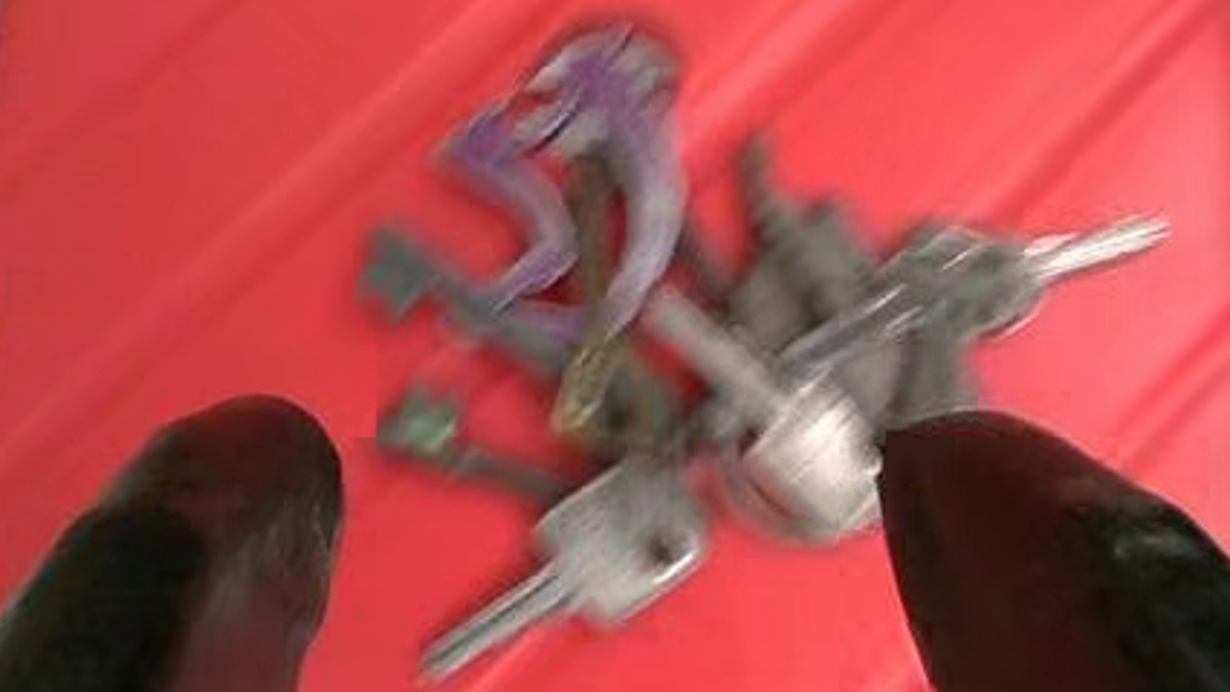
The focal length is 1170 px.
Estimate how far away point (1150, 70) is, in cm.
22.1
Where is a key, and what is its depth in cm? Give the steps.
Position in the image: (629, 534)
Opposite edges: (420, 676), (689, 496)
Apparent size = sqrt((689 - 420)^2 + (676 - 496)^2) = 324 px
Physical size: about 5.7 cm
Distance = focal length * physical size / apparent size = 1170 * 5.7 / 324 = 20.6 cm
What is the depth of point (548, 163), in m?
0.220
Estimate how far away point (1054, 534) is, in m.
0.075
